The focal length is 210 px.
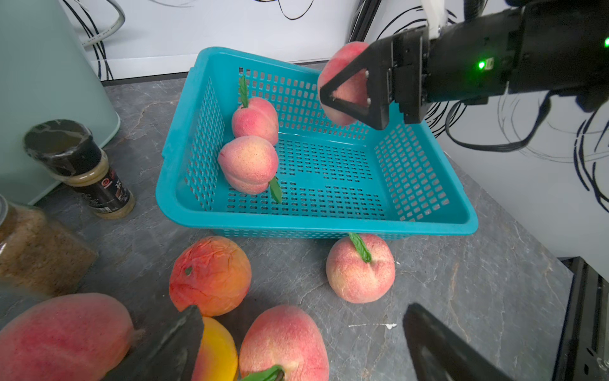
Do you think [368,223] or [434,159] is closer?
[368,223]

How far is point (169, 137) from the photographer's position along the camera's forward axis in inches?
8.01

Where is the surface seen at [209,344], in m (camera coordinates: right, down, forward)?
(-0.071, 0.109, 0.162)

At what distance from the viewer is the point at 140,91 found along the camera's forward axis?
1.190ft

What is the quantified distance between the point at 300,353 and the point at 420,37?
0.804 ft

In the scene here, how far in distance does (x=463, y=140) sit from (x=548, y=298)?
1.120ft

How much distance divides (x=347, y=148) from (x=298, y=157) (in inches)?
4.41

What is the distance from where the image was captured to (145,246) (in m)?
0.244

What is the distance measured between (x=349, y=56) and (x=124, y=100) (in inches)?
14.10

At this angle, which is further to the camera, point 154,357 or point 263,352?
point 263,352

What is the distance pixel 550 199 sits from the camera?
1.487 feet

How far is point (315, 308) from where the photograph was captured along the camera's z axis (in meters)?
0.259

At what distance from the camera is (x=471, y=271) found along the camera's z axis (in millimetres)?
354

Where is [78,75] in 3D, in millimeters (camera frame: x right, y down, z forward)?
(-237, -116, 225)

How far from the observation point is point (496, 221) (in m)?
0.441

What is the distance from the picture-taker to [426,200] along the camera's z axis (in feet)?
1.040

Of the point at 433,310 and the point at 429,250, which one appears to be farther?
the point at 429,250
